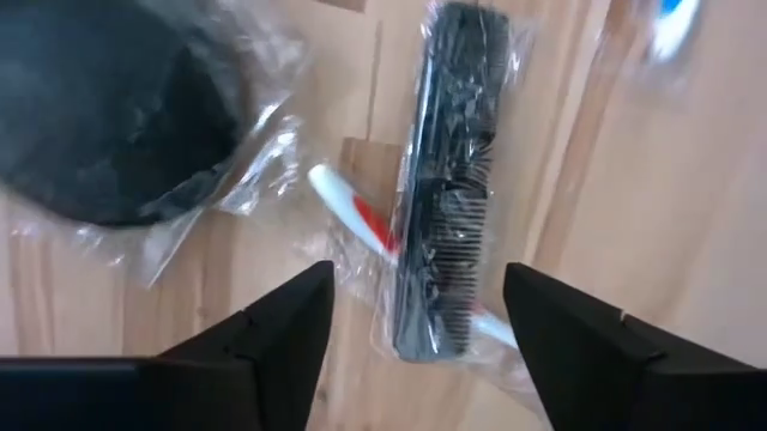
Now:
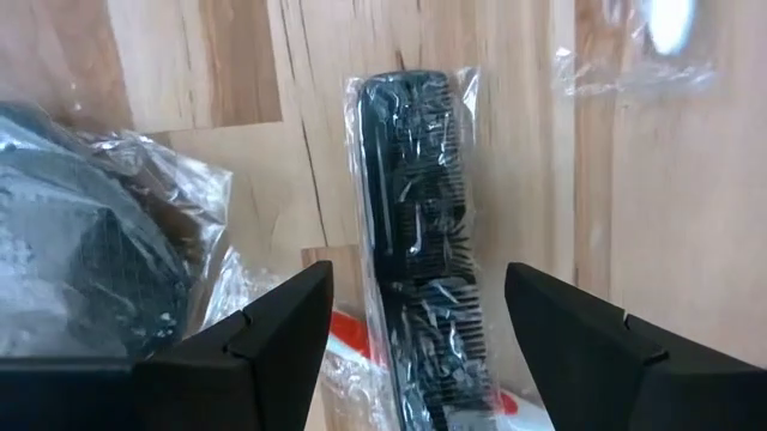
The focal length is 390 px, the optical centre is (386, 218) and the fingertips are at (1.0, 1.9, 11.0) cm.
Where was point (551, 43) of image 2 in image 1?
[588, 22]
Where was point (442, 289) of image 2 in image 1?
[460, 198]
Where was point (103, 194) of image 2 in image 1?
[201, 23]
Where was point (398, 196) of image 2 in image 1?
[446, 112]
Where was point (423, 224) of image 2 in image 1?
[461, 139]
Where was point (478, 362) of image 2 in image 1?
[472, 263]
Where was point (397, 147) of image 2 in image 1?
[455, 70]
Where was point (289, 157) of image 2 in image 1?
[359, 49]
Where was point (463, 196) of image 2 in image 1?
[495, 125]
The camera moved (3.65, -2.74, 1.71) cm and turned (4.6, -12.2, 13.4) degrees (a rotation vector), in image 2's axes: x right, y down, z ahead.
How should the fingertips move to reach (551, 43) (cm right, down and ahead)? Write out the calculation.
Same point in image 1: (588, 22)
Lens distortion: small
Without the rotation = (588, 22) rotated by (-4.6, 12.2, -13.4) degrees = (639, -17)
Shift in x = 639 - 551 = 88 px
Pixels from centre = 639 - 386 = 253 px
Depth = (focal length · move right - pixels from centre · move ahead) / shift = (390 · 3.65 - 253 · 1.71) / 88 = (1423.5 - 432.63) / 88 = 990.87 / 88 = 11.3 cm
Right of the camera = (x - centre x) · depth / focal length = (551 - 386) · 11.3 / 390 = 4.8 cm
Down from the camera = (y - centre y) · depth / focal length = (43 - 218) · 11.3 / 390 = -5.1 cm
From the fingertips = (right, down, depth) - fingertips = (4.8, -5.1, 11.3) - (1.0, 1.9, 11.0) = (3.8, -7.0, 0.3) cm
Between the fingers? no
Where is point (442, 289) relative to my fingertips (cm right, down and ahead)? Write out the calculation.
Same point in image 1: (460, 198)
Lens distortion: small
Without the rotation = (460, 198) rotated by (-4.6, 12.2, -13.4) degrees = (546, 201)
Shift in x = 546 - 442 = 104 px
Pixels from centre = 546 - 386 = 160 px
Depth = (focal length · move right - pixels from centre · move ahead) / shift = (390 · 3.65 - 160 · 1.71) / 104 = (1423.5 - 273.6) / 104 = 1149.9 / 104 = 11.1 cm
Right of the camera = (x - centre x) · depth / focal length = (442 - 386) · 11.1 / 390 = 1.6 cm
Down from the camera = (y - centre y) · depth / focal length = (289 - 218) · 11.1 / 390 = 2.0 cm
From the fingertips = (right, down, depth) - fingertips = (1.6, 2.0, 11.1) - (1.0, 1.9, 11.0) = (0.6, 0.1, 0.1) cm
Between the fingers? yes
